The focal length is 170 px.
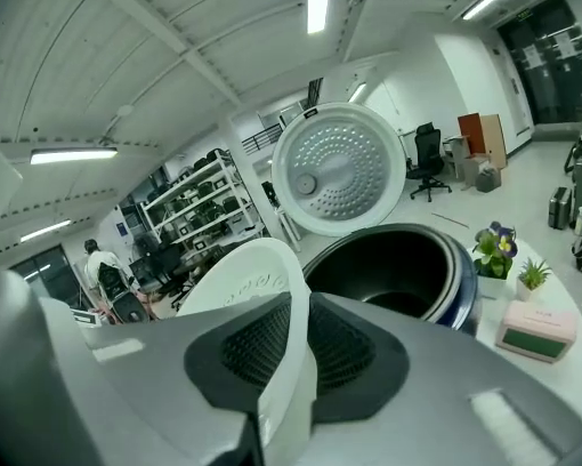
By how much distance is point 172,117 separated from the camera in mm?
2145

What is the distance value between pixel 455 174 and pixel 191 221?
467.7cm

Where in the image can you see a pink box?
[542, 330]

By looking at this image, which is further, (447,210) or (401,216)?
(401,216)

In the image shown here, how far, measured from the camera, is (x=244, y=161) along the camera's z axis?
2854 millimetres

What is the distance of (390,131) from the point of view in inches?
9.89

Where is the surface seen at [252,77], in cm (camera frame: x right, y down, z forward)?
(-65.8, -243.4, 206.4)

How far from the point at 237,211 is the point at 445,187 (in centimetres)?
330.6

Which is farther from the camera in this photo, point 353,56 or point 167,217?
point 167,217

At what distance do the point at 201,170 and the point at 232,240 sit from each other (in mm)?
1234

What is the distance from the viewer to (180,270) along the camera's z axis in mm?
2488

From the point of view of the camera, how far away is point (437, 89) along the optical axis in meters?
1.68

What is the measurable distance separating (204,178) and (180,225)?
1.03 metres

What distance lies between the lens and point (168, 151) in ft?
9.25

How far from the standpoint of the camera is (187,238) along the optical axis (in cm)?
305.9

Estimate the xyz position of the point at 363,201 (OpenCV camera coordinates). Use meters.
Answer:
(0.147, -0.062, 0.328)

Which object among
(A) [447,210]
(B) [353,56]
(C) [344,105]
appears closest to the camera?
(C) [344,105]

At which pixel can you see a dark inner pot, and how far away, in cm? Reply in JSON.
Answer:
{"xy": [397, 265], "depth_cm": 28.6}

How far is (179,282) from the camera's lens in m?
2.82
